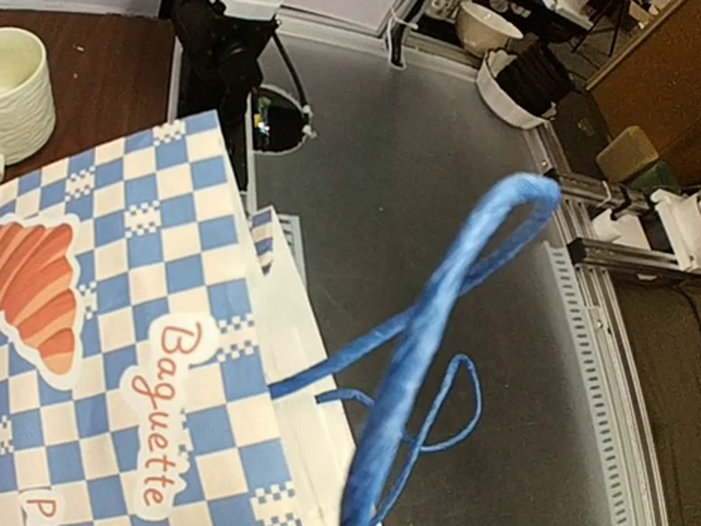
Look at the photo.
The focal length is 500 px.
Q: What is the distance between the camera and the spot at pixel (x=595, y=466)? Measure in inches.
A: 19.3 inches
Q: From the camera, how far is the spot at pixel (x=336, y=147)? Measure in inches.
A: 21.1 inches
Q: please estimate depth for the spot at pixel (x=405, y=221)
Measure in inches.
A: 20.7 inches
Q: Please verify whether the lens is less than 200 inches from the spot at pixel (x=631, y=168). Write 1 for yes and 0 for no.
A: 1
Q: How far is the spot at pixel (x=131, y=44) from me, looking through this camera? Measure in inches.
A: 19.4 inches
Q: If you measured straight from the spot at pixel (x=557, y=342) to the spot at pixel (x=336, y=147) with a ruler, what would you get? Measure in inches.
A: 13.1 inches
